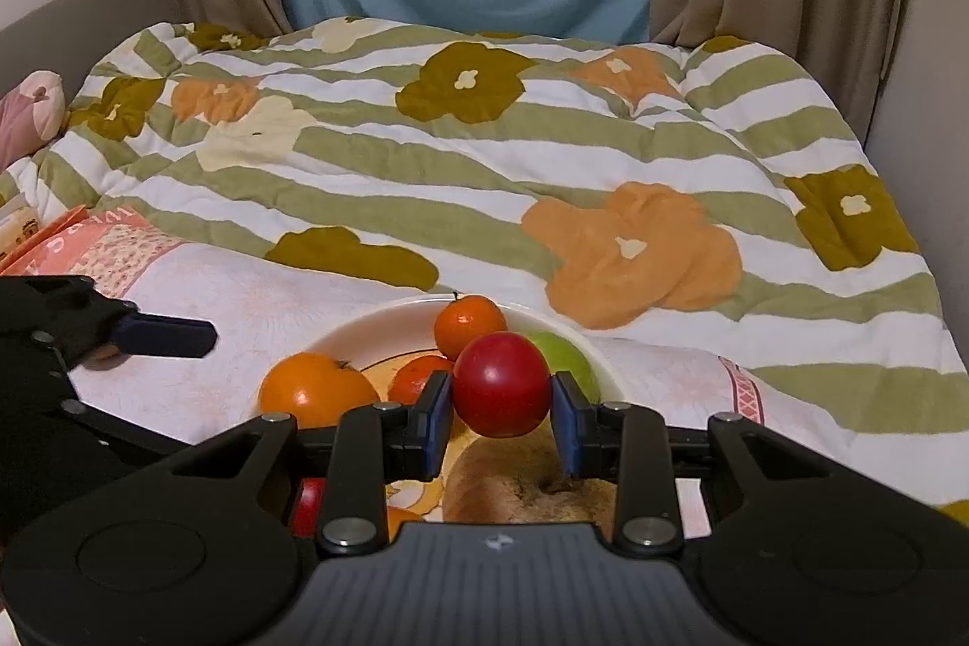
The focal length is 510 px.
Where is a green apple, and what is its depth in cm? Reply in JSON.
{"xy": [564, 355], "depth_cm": 22.6}
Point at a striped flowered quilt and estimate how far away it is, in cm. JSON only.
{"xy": [655, 194], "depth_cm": 66.5}
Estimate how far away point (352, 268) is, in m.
0.606
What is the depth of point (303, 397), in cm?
20.8
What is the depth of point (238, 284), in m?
0.340
